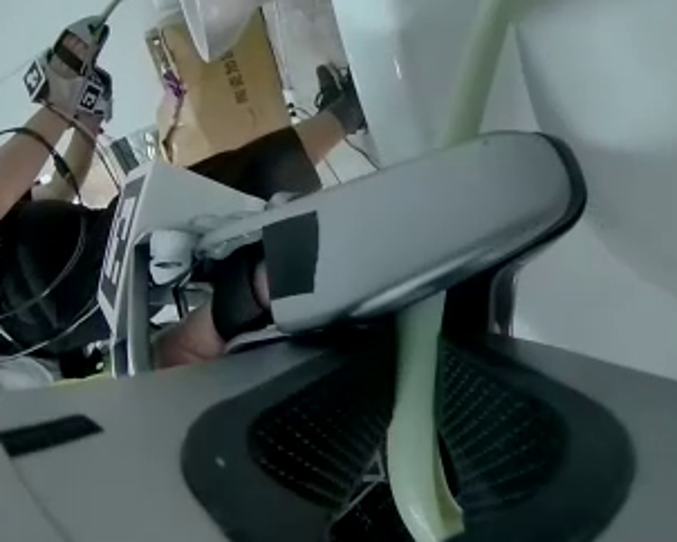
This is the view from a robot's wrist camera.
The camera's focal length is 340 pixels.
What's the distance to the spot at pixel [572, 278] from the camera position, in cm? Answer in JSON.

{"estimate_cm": 16.6}

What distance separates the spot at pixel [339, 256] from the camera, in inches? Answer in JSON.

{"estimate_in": 3.2}

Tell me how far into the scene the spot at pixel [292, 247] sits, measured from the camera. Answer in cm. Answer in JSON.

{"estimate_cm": 8.7}

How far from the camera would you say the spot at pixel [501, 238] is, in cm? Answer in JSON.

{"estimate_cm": 6.4}

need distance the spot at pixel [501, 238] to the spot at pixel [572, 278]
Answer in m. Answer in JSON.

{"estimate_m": 0.142}

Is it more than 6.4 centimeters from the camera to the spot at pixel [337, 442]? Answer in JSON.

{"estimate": true}

